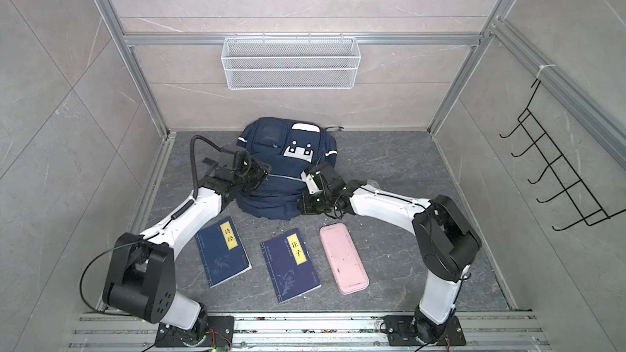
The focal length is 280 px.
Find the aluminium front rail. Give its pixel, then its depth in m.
(231, 339), 0.738 m
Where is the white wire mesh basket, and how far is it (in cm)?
(249, 63), 91.5 cm
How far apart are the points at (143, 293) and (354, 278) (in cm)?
58.9
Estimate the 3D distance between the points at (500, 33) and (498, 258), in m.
0.708
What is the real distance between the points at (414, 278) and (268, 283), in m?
0.439
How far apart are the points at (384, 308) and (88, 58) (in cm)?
110.1
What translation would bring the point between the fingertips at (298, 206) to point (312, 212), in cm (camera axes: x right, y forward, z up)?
3.7, -9.9, 0.2
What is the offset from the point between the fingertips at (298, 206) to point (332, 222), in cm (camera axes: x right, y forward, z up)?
11.6, 2.9, -5.8
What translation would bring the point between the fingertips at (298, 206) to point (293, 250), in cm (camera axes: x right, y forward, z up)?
-1.7, -5.1, -12.5
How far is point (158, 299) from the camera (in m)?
0.438
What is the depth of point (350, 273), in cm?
82.7
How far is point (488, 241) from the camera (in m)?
0.966
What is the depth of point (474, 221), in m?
1.018
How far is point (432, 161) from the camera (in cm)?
113.6
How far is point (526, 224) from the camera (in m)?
0.763
